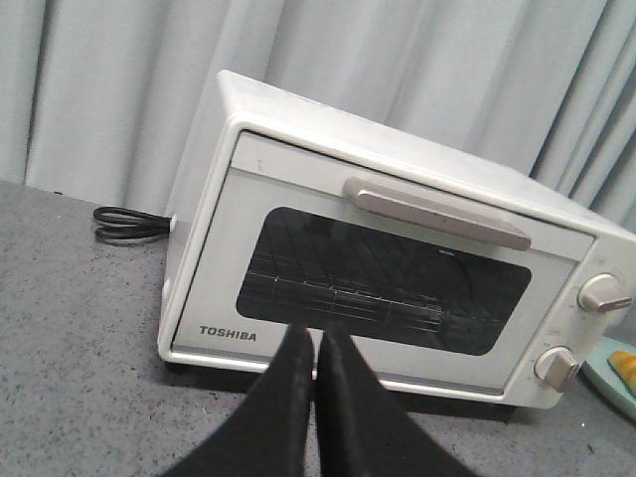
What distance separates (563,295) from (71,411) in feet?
1.191

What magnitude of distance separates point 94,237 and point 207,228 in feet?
0.908

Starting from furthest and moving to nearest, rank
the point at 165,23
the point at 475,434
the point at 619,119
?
the point at 619,119, the point at 165,23, the point at 475,434

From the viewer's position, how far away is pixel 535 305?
1.288ft

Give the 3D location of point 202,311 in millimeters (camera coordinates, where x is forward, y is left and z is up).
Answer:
(339, 80, -64)

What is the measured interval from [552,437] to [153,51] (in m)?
0.560

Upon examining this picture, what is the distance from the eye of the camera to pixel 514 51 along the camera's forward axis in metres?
0.604

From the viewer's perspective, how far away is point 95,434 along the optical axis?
0.306m

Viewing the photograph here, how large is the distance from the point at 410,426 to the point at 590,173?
0.724 meters

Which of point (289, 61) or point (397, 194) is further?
point (289, 61)

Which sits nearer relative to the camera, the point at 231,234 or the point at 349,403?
the point at 349,403

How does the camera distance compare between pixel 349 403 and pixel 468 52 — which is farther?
pixel 468 52

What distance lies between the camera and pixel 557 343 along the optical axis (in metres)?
0.402

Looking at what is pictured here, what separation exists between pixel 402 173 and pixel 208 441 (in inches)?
10.39

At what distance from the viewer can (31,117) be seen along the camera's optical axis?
1.829 feet

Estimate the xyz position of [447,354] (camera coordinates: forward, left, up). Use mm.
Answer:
(395, -104, -109)

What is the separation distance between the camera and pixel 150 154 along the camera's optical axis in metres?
0.595

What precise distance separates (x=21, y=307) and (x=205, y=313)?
0.535 feet

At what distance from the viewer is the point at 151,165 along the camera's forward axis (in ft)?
1.967

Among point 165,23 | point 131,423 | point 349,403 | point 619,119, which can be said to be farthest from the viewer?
point 619,119

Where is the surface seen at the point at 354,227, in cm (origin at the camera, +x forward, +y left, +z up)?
(33.3, -2.4, -0.6)

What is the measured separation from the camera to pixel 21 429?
0.959 ft

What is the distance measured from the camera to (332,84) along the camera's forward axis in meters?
0.582
